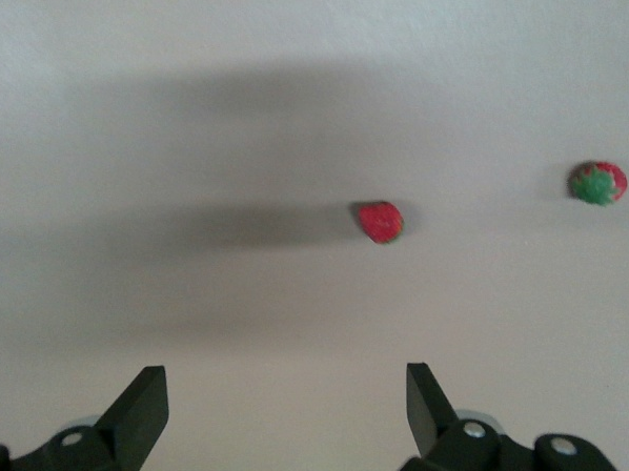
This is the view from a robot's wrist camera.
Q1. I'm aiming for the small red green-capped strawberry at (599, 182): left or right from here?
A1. Right.

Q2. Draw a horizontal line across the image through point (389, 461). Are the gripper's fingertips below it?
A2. No.

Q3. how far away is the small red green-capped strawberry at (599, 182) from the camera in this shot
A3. Approximately 29.6 centimetres.

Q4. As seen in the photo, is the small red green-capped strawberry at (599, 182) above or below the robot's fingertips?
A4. Above.

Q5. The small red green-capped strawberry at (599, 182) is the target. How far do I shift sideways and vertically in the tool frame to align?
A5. Right 22.1 centimetres and up 7.2 centimetres.

